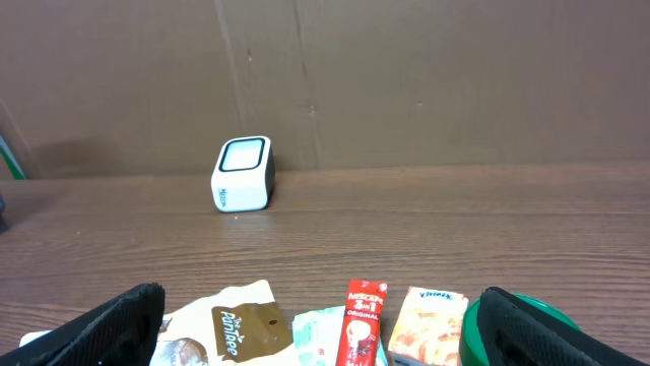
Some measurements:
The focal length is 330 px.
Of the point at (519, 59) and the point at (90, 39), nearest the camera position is the point at (519, 59).
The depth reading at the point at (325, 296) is 13.7 inches.
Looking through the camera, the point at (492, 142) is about 22.3 inches away.
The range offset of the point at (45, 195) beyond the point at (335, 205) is 7.9 inches.
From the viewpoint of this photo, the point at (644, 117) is 19.7 inches away.
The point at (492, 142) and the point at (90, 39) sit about 31.1 inches from each other.
